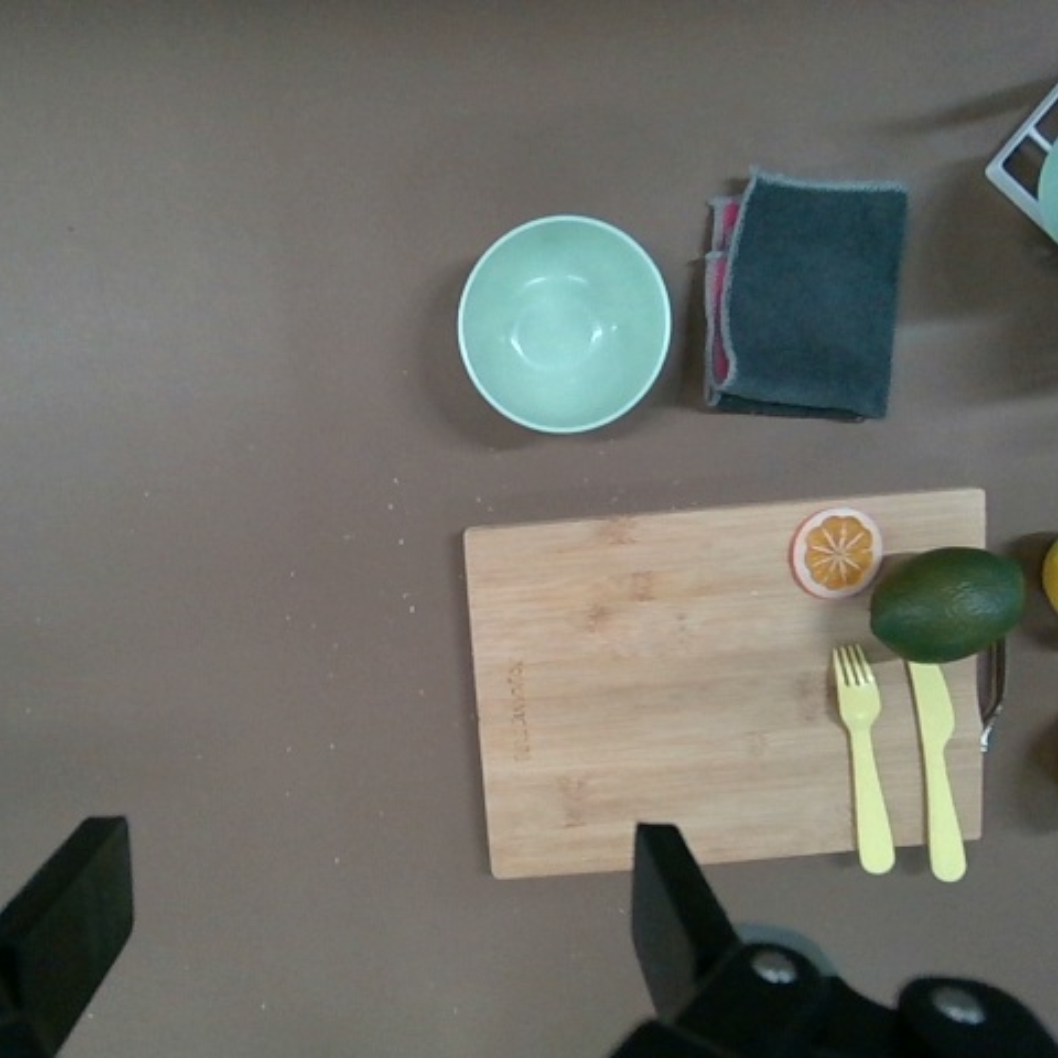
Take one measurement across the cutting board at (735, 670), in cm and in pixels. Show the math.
Physical size ≈ 23.8 cm
Edge pixels: (722, 509), (751, 861)
Size in pixels = √((751 − 722)² + (861 − 509)²) = 353 px
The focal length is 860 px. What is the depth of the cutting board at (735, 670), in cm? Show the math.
Distance from the camera = focal length × physical size / size in pixels = 860 × 23.8 / 353 = 58.0 cm
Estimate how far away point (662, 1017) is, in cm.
12.5
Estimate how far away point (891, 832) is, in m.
0.562
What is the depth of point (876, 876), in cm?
57.5
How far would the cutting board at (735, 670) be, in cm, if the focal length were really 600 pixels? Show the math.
Distance from the camera = focal length × physical size / size in pixels = 600 × 23.8 / 353 = 40.5 cm
